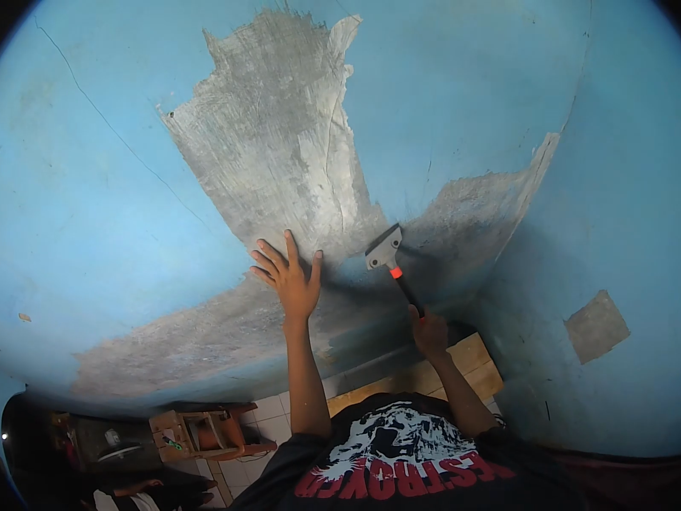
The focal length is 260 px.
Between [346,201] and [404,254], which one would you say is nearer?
[346,201]

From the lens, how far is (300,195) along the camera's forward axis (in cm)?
39.3

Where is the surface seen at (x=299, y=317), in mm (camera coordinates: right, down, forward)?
(-76, 114, 473)

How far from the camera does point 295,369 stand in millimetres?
445

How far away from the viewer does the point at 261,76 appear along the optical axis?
0.225 meters

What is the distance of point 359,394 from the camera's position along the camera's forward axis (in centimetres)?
139.2

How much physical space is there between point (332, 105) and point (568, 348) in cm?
115.6

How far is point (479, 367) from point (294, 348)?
1378 mm

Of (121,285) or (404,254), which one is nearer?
(121,285)

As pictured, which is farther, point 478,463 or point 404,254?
point 404,254

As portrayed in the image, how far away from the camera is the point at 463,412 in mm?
412

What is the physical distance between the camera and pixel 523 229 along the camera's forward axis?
80.5cm

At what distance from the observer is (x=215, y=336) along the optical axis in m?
0.681

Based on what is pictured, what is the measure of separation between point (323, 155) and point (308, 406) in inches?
16.34

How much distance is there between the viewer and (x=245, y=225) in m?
0.398

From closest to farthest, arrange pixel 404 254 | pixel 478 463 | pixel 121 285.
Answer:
pixel 478 463, pixel 121 285, pixel 404 254

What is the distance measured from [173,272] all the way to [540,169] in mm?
936

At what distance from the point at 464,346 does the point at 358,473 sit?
4.735 feet

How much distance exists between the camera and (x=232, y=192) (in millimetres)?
339

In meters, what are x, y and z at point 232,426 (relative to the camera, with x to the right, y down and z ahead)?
(-0.783, 1.207, 1.462)

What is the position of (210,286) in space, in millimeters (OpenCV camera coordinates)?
(-267, 63, 491)

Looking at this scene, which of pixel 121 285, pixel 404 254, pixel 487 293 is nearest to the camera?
pixel 121 285

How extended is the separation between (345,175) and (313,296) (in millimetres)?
233
